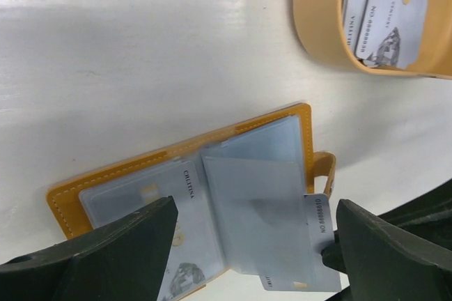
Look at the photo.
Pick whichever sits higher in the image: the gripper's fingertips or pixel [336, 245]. the gripper's fingertips
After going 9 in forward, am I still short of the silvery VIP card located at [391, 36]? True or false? false
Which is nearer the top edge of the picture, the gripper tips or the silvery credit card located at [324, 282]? the gripper tips
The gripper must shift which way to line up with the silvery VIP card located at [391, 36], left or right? right
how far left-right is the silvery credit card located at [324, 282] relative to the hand right by 1.6 in
